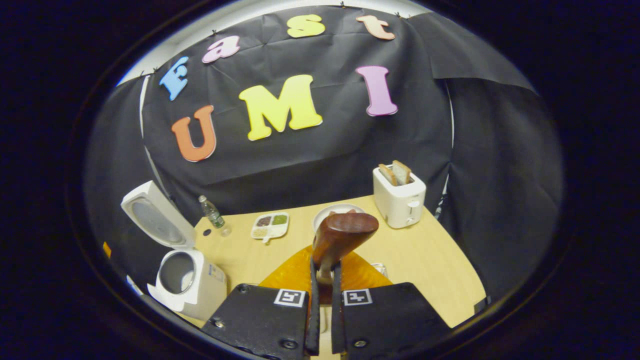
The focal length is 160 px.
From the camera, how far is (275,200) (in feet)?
2.754

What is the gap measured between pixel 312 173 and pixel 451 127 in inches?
36.31

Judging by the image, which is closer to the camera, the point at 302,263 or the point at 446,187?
the point at 302,263

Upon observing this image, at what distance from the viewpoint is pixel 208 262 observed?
1.045 ft

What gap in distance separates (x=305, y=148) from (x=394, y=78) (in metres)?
0.630

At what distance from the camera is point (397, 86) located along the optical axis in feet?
1.997

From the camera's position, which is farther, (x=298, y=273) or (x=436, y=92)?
(x=436, y=92)

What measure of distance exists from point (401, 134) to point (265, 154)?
2.296ft

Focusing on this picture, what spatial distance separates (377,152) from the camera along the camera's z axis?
0.772m

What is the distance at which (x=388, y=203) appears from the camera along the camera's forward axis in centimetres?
48.3

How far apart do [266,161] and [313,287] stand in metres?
0.744

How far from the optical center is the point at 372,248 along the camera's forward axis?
443mm

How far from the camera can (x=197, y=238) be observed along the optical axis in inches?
23.16

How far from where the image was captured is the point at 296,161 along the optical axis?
0.761 metres

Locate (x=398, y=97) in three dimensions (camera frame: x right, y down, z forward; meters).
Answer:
(0.390, -0.500, 0.638)

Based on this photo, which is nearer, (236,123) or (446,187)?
(236,123)

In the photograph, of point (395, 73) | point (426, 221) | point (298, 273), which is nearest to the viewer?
point (298, 273)

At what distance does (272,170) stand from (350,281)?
0.743 metres

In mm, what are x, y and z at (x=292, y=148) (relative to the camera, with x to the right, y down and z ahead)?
(-138, -191, 736)

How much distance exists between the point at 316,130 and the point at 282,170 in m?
0.277

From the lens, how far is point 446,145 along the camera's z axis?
2.435 feet

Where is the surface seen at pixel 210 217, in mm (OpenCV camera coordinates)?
(-456, 158, 532)

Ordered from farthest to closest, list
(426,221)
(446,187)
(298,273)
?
(446,187)
(426,221)
(298,273)
